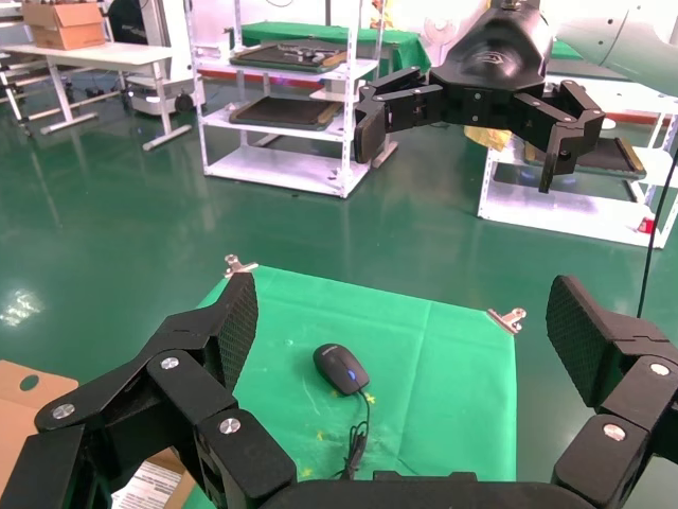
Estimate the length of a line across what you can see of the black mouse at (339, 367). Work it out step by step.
Real size ~ 10.0 cm
Edges: (319, 347), (360, 388)
Size in pixels = sqrt((360 - 319)**2 + (388 - 347)**2) = 58 px
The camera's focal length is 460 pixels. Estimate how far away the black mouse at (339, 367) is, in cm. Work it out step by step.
Distance from the camera = focal length * real size / size in pixels = 460 * 10.0 / 58 = 79.3 cm
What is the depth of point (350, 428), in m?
0.689
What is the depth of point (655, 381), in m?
0.099
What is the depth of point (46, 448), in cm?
8.2
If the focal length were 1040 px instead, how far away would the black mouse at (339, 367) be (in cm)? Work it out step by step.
Distance from the camera = focal length * real size / size in pixels = 1040 * 10.0 / 58 = 179.3 cm
